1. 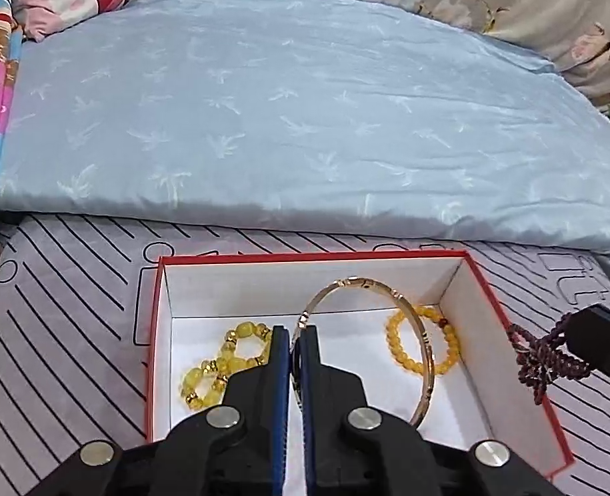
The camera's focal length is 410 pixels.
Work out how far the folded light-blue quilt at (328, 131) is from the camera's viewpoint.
roughly 46.0 centimeters
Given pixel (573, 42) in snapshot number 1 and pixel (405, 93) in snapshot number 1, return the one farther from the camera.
pixel (573, 42) in snapshot number 1
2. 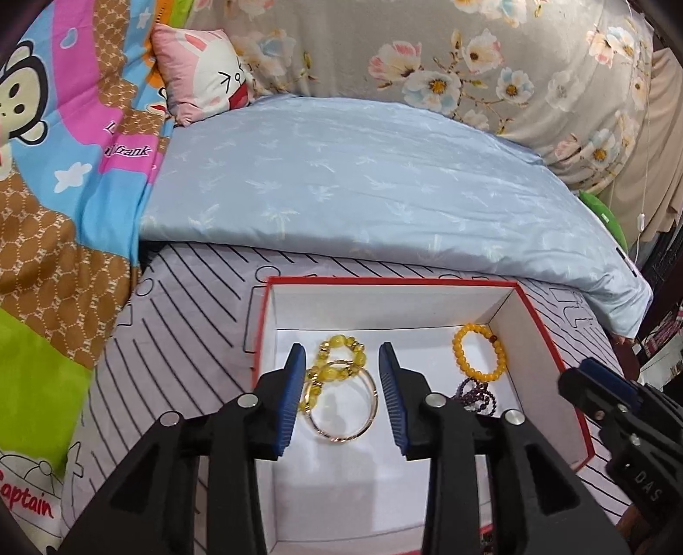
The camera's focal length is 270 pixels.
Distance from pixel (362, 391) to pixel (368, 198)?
roughly 24.4 centimeters
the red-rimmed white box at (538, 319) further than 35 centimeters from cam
no
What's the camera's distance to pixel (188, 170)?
roughly 35.3 centimeters
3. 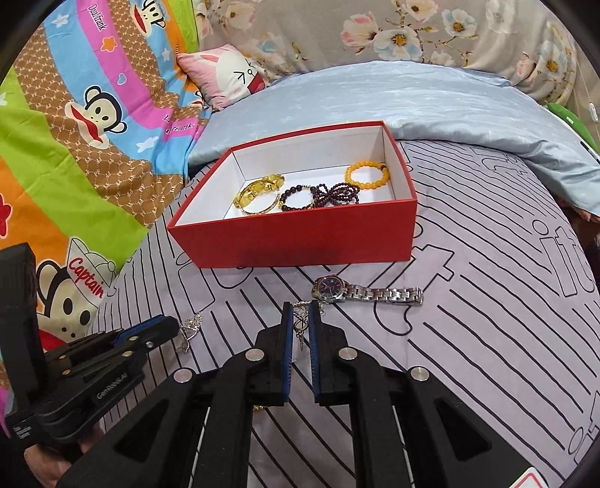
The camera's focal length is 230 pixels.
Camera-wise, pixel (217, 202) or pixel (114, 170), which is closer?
pixel (217, 202)
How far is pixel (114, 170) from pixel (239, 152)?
roughly 32.4 centimeters
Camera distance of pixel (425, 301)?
roughly 16.3 centimeters
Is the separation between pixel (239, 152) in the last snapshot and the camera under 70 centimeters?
yes
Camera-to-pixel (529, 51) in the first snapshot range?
roughly 97.4 centimeters
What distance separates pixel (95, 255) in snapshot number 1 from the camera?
roughly 31.9 centimeters
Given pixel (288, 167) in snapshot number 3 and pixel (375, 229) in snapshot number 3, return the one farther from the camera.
pixel (288, 167) in snapshot number 3
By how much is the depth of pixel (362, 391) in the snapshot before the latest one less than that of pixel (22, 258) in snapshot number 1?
10.2 centimeters
